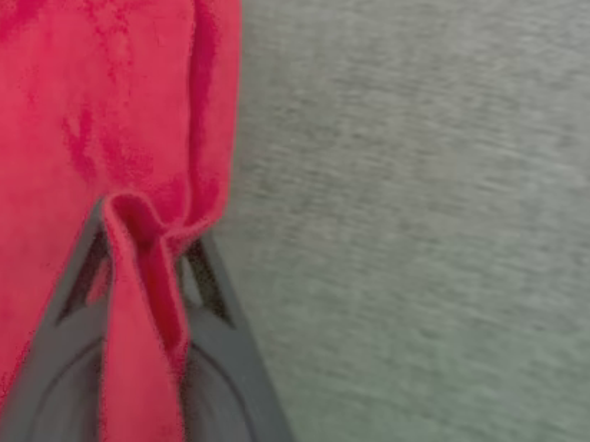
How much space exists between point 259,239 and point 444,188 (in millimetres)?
27

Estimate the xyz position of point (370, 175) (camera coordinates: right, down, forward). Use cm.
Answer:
(1.0, -0.7, 10.6)

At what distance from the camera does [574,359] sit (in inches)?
3.94

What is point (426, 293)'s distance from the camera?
0.335 feet

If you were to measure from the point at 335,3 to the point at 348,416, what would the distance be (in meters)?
0.062

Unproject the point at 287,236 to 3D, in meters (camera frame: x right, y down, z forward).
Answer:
(-0.002, 0.002, 0.104)

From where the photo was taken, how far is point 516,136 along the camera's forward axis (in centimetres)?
10.7

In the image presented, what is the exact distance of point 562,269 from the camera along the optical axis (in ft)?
0.337

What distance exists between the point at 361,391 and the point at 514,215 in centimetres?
3.2

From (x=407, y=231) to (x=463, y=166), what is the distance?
0.012m

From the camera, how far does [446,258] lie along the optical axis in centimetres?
10.3

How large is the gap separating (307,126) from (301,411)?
0.134 feet

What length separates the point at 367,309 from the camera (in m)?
0.101

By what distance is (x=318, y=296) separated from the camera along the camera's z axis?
10.2 centimetres

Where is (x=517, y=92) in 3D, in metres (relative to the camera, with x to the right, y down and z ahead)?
(0.031, -0.019, 0.109)

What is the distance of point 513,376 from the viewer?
0.327 ft

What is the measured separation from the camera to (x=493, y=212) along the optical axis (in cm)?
10.4

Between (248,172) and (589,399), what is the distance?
0.053 m
